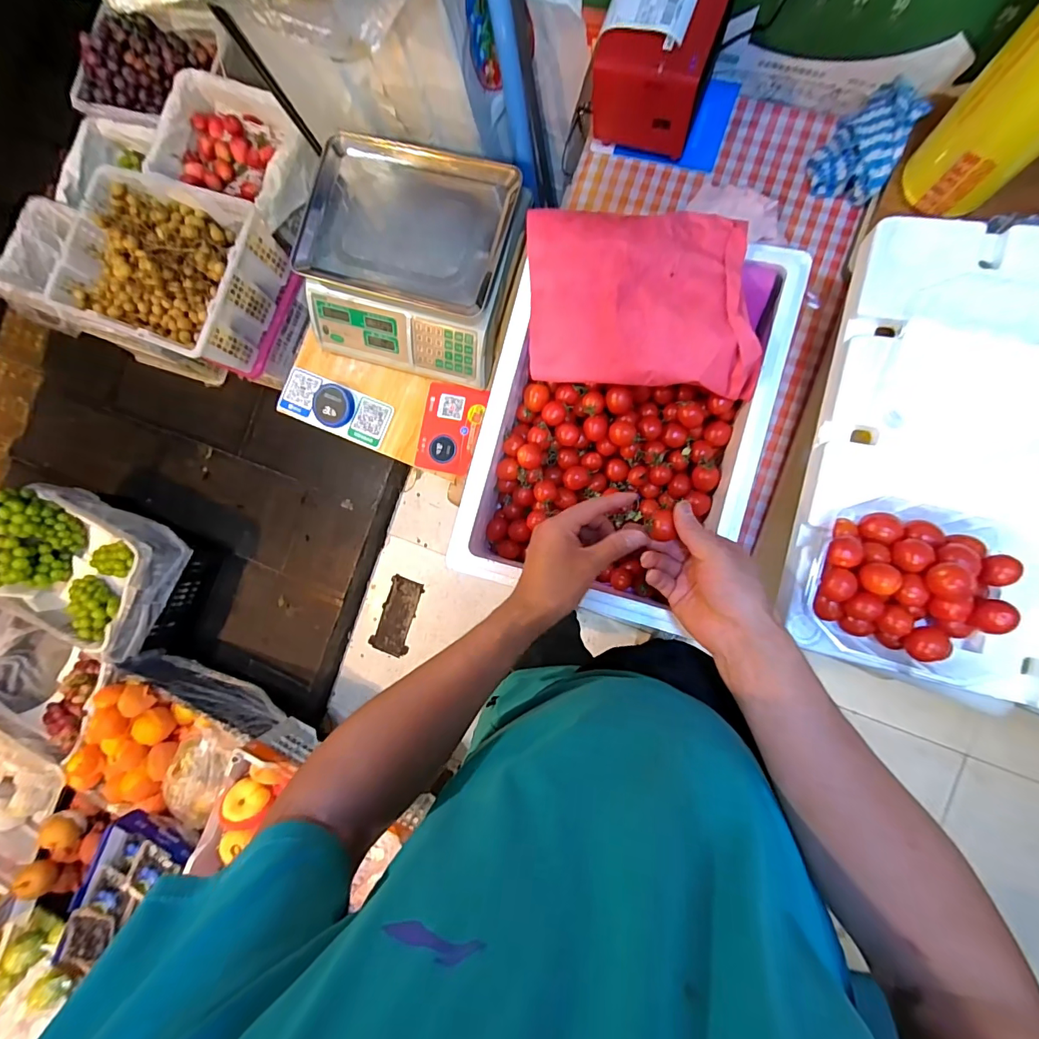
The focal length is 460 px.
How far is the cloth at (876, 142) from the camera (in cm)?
56.3
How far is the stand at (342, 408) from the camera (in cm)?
87.1
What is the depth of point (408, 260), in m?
0.716
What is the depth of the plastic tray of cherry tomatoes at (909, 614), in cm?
38.7
